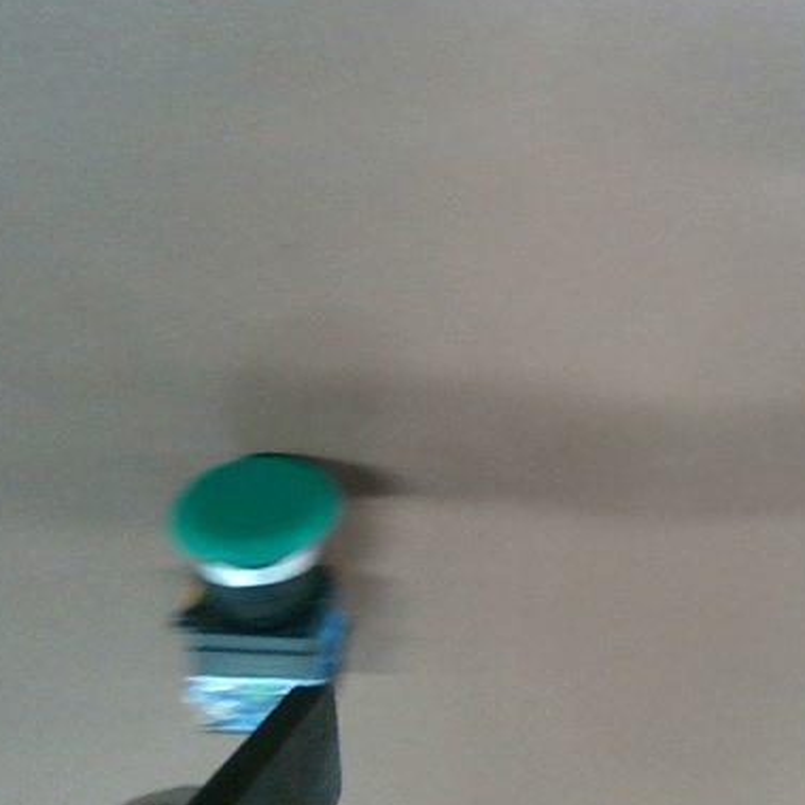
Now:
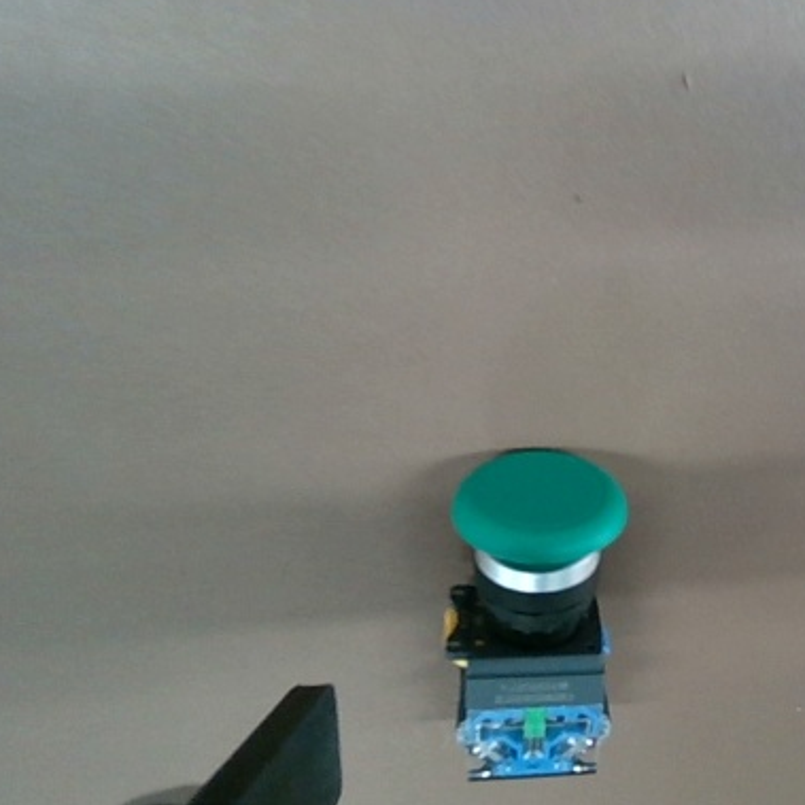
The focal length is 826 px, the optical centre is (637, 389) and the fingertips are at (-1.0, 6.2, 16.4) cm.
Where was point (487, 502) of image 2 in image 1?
[208, 509]
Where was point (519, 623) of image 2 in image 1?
[237, 608]
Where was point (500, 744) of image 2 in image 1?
[230, 706]
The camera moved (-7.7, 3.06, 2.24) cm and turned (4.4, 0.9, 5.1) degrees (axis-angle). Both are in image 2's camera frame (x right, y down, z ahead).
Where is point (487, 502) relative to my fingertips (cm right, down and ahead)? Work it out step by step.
Same point in image 1: (208, 509)
Lens distortion: small
Without the rotation = (208, 509) rotated by (-4.4, -0.9, -5.1) degrees = (200, 615)
Disparity in x = 200 - 487 = -287 px
Pixels from centre = 200 - 637 = -437 px
Depth = (focal length * move right - pixels from centre * move ahead) / disparity = (826 * (-7.7) - (-437) * 2.24) / (-287) = (-6360.2 - (-978.88)) / (-287) = -5381.32 / (-287) = 18.8 cm
Right of the camera = (x - centre x) * depth / focal length = (487 - 637) * 18.8 / 826 = -3.4 cm
Down from the camera = (y - centre y) * depth / focal length = (502 - 389) * 18.8 / 826 = 2.6 cm
From the fingertips = (right, down, depth) - fingertips = (-3.4, 2.6, 18.8) - (-1.0, 6.2, 16.4) = (-2.4, -3.6, 2.4) cm
Is that point where the fingertips would close? no
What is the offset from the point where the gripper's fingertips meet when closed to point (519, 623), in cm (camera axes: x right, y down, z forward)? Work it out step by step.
Same point in image 1: (237, 608)
Lens distortion: small
Without the rotation = (237, 608) rotated by (-4.4, -0.9, -5.1) degrees = (235, 716)
Disparity in x = 235 - 519 = -284 px
Pixels from centre = 235 - 637 = -402 px
Depth = (focal length * move right - pixels from centre * move ahead) / disparity = (826 * (-7.7) - (-402) * 2.24) / (-284) = (-6360.2 - (-900.48)) / (-284) = -5459.72 / (-284) = 19.2 cm
Right of the camera = (x - centre x) * depth / focal length = (519 - 637) * 19.2 / 826 = -2.7 cm
Down from the camera = (y - centre y) * depth / focal length = (623 - 389) * 19.2 / 826 = 5.4 cm
From the fingertips = (right, down, depth) - fingertips = (-2.7, 5.4, 19.2) - (-1.0, 6.2, 16.4) = (-1.7, -0.8, 2.8) cm
Is that point where the fingertips would close? no
